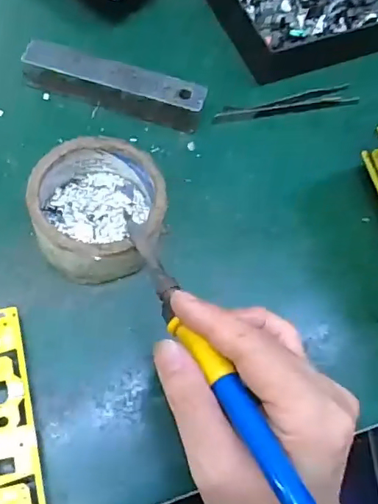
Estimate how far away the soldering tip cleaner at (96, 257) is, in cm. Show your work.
Edge pixels: (96, 136), (96, 283)
Actual size across the line of sight ≈ 9.6 cm
Size in pixels = 283 − 136 = 147 px
Focal length ≈ 510 px
Depth = focal length × actual size / size in pixels = 510 × 9.6 / 147 = 33.3 cm
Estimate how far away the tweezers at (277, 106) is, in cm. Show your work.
Edge pixels: (212, 121), (358, 97)
Actual size across the line of sight ≈ 11.5 cm
Size in pixels = √((358 − 212)² + (121 − 97)²) = 148 px
Depth = focal length × actual size / size in pixels = 510 × 11.5 / 148 = 39.6 cm
